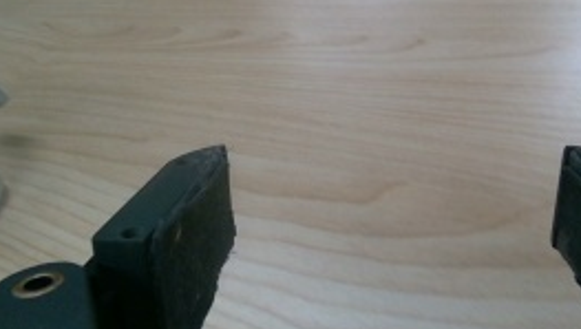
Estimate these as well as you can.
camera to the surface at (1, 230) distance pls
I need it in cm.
24.2 cm
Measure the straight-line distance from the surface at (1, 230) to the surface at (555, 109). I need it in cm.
25.6 cm
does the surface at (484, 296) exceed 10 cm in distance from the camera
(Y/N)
Y
